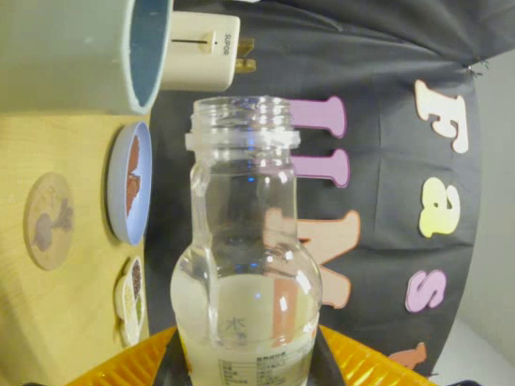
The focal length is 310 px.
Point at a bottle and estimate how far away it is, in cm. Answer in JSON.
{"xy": [245, 287], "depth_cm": 10.2}
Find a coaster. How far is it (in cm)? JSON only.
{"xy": [49, 200], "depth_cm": 24.1}
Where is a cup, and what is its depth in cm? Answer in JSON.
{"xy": [86, 57], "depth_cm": 8.0}
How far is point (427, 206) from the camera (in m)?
1.110
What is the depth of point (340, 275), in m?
0.970
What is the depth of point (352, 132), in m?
0.992
